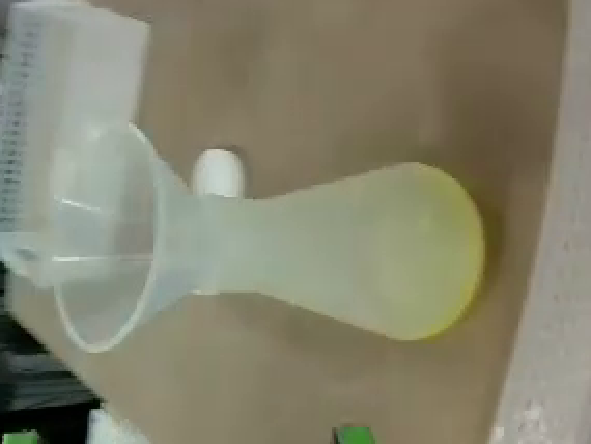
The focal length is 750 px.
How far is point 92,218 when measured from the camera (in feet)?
1.12

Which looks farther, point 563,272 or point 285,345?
point 285,345

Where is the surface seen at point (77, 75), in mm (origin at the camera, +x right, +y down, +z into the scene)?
(-199, -139, 672)

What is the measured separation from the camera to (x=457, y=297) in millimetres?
412

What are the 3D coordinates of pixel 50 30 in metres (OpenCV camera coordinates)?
(-0.277, -0.227, 0.824)

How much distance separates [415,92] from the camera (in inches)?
18.49

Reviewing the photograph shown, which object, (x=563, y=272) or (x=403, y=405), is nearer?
(x=563, y=272)

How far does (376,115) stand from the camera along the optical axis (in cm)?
49.4

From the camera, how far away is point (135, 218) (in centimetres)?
33.8

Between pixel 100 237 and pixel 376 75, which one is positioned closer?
pixel 100 237

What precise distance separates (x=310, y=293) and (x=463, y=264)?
0.10 metres

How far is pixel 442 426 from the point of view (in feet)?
1.44

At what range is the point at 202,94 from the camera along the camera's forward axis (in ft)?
2.11

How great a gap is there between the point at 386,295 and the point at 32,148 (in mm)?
612

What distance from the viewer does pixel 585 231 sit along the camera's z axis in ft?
1.08

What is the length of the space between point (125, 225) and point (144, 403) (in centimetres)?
40.4

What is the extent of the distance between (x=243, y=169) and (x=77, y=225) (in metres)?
0.26
